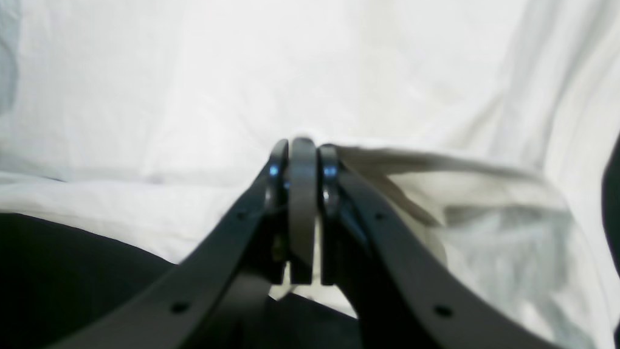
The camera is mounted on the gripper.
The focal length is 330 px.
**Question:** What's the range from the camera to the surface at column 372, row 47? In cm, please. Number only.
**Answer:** 21.8

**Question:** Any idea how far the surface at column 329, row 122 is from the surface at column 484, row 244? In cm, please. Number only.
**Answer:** 12.1

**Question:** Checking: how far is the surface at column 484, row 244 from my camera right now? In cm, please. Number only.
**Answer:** 17.5

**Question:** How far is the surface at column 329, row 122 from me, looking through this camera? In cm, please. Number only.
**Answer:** 23.2

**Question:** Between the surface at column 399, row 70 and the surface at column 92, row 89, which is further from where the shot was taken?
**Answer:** surface at column 92, row 89

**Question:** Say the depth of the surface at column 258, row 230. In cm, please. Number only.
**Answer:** 8.0

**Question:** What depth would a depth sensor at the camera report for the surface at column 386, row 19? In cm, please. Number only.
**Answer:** 21.3

